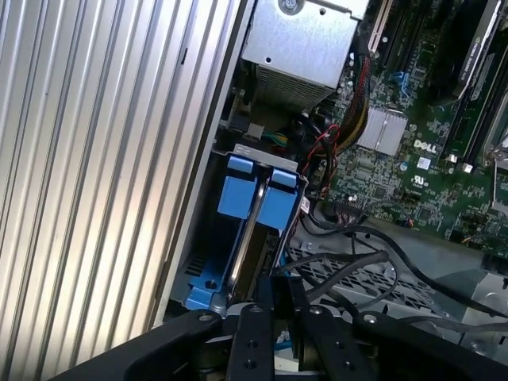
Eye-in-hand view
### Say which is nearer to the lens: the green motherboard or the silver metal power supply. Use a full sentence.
Of the two, the green motherboard and the silver metal power supply, the one nearest the camera is the silver metal power supply.

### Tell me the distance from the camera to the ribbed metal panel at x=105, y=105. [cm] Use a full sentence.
The camera is separated from the ribbed metal panel at x=105, y=105 by 35.8 centimeters.

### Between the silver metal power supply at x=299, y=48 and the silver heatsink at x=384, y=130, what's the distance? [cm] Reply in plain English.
Straight-line distance, the silver metal power supply at x=299, y=48 to the silver heatsink at x=384, y=130: 18.2 centimeters.

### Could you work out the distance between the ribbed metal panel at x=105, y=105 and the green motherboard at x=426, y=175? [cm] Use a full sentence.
Taking depth into account, the ribbed metal panel at x=105, y=105 and the green motherboard at x=426, y=175 are 37.5 centimeters apart.

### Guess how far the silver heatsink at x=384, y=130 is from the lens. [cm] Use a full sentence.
The silver heatsink at x=384, y=130 sits 33.2 centimeters from the camera.

